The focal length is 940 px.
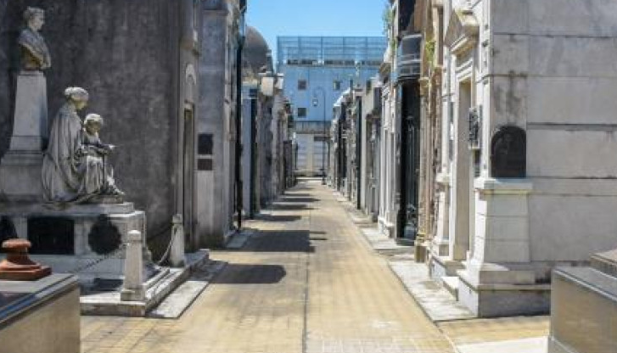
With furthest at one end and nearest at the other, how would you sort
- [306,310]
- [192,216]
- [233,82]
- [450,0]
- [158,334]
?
1. [233,82]
2. [192,216]
3. [450,0]
4. [306,310]
5. [158,334]

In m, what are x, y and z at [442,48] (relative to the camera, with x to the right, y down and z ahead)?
(2.14, -2.04, 14.97)

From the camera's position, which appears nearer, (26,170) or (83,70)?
(26,170)

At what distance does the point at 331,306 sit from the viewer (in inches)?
467

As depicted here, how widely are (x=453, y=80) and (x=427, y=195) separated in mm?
3837

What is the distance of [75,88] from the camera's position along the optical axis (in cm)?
1245

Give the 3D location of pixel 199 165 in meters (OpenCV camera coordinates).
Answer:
(-2.23, -0.23, 19.15)

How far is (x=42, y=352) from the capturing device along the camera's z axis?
243 inches

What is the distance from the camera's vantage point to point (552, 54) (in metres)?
10.5

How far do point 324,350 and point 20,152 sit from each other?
5.71 metres

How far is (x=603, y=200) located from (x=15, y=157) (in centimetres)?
746

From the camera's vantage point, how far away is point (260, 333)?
9877 mm

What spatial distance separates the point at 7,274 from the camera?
676 cm

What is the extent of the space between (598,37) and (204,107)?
36.0 ft

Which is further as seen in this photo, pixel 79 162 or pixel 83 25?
pixel 83 25

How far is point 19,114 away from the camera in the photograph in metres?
12.5

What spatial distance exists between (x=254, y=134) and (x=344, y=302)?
19.0 meters

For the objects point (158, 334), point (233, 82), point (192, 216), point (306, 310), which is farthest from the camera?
point (233, 82)

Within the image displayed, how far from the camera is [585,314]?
21.3 ft

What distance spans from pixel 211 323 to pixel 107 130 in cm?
571

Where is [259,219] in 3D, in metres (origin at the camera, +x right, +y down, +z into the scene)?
(-1.57, 1.37, 30.00)

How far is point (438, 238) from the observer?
14.3 meters

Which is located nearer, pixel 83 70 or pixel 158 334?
pixel 158 334
